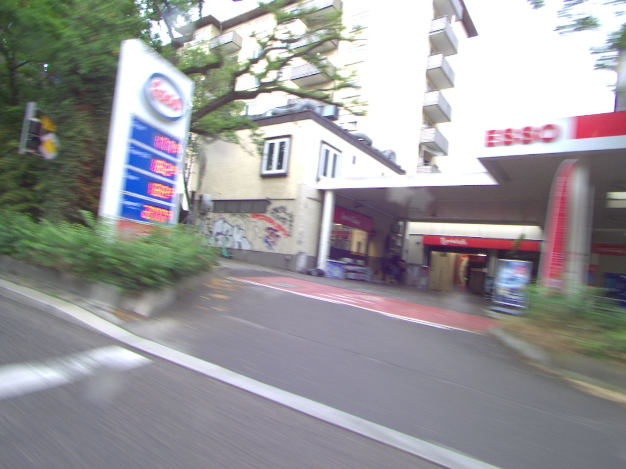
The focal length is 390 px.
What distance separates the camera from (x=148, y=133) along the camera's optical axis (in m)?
8.25

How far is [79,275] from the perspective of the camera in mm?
6449

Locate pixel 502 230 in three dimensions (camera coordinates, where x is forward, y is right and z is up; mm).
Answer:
(24440, 12305, 275)

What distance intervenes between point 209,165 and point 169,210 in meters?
14.6

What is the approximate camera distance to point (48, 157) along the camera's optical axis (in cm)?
810

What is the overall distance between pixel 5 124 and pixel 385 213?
65.1 ft

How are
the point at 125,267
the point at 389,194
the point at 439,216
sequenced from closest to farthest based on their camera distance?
the point at 125,267 → the point at 389,194 → the point at 439,216

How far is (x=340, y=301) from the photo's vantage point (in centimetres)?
1005

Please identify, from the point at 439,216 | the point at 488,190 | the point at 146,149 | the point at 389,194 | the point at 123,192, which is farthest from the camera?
the point at 439,216

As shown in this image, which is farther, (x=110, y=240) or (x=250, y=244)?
(x=250, y=244)

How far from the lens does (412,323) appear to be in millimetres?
8260

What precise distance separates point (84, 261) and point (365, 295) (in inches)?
320

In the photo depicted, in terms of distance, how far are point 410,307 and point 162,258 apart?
6.76 metres

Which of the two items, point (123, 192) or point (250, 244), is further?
point (250, 244)

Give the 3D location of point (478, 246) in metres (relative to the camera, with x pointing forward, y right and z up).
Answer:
(25.02, 10.95, -0.73)

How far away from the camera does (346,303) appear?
980cm

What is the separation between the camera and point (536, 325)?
620 cm

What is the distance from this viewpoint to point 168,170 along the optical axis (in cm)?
888

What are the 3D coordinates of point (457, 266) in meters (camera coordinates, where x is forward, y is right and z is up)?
(33.94, 12.93, -2.76)

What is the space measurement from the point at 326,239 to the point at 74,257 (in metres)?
13.1

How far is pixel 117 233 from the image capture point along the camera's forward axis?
20.6ft

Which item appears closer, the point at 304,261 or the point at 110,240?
the point at 110,240

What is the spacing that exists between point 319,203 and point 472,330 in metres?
12.3
